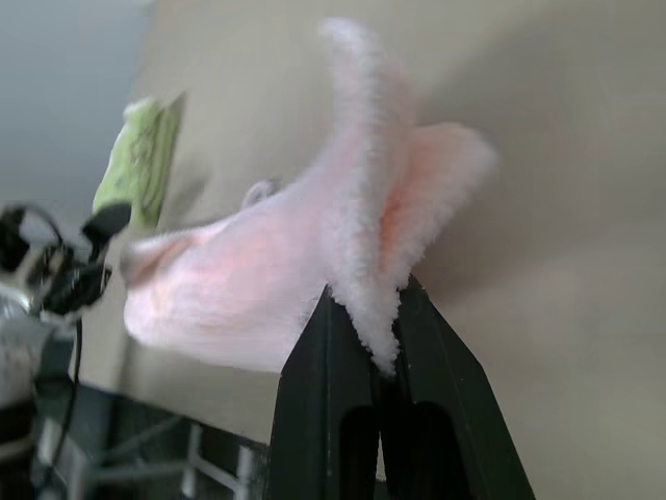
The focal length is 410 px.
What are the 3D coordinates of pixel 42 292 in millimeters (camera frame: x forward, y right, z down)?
(329, -234, 34)

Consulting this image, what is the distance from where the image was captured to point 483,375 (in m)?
0.064

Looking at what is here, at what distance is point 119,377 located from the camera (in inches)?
18.40

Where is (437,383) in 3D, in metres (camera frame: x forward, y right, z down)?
(0.060, 0.016, 0.020)

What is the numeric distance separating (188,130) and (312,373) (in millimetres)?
499

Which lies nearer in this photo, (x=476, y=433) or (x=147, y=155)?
(x=476, y=433)

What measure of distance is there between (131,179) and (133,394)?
244 millimetres

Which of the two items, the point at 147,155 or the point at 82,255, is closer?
the point at 82,255

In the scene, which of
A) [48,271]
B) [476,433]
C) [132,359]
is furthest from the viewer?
[132,359]

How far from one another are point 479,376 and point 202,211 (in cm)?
38.1

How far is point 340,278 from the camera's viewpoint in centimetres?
7.0

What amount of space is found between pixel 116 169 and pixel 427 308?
21.44 inches

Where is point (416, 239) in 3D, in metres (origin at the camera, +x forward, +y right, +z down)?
(0.074, 0.015, -0.002)

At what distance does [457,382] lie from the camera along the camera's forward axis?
2.42 inches

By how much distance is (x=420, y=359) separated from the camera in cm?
6.3

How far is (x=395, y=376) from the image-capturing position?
0.209 feet

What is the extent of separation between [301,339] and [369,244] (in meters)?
0.020

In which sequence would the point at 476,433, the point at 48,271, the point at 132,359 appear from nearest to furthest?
the point at 476,433
the point at 48,271
the point at 132,359

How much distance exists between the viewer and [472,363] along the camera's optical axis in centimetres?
6.5

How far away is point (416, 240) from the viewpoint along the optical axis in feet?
0.242

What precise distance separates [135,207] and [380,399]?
1.604 ft

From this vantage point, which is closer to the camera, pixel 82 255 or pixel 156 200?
pixel 82 255

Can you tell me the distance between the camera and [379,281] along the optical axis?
70mm
